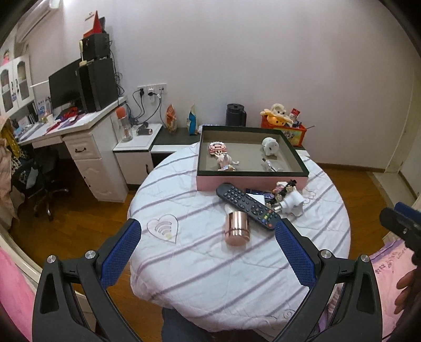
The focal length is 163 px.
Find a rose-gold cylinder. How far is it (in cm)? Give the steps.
Pixel: (236, 230)
Edges: (225, 228), (249, 228)
Size in the image = 249 - 225 = 24 px
Physical size ≈ 4.2 cm
Depth = focal length · physical size / size in the image = 163 · 4.2 / 24 = 28.5 cm
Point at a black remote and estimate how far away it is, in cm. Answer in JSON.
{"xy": [247, 206], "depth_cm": 31.3}
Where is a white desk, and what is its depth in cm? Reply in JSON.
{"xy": [87, 147], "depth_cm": 83.1}
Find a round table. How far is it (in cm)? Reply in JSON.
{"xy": [200, 263], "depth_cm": 25.1}
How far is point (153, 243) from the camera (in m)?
0.276
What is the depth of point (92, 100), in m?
0.823
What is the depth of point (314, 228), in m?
0.288
